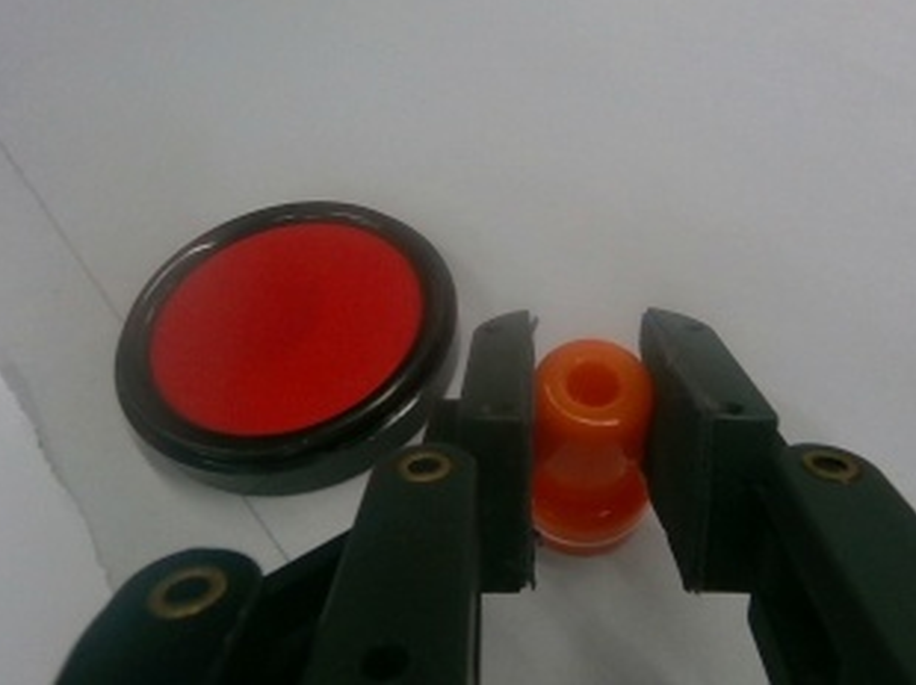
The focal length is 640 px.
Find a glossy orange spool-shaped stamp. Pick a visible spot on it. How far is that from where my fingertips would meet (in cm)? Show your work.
Where the fingertips would meet: at (581, 379), depth ≈ 11.2 cm
Glossy orange spool-shaped stamp: at (586, 444), depth ≈ 8.9 cm
Forward = object depth - fingertip depth = 8.9 - 11.2 = -2.3 cm
Right of the fingertips ≈ -0.1 cm
Down from the fingertips ≈ 0.7 cm
Distance = sqrt(forward^2 + right^2 + down^2) = sqrt((-2.3)^2 + (-0.1)^2 + 0.7^2) = 2.4 cm
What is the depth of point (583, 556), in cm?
9.9
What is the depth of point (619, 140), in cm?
18.3
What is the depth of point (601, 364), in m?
0.095
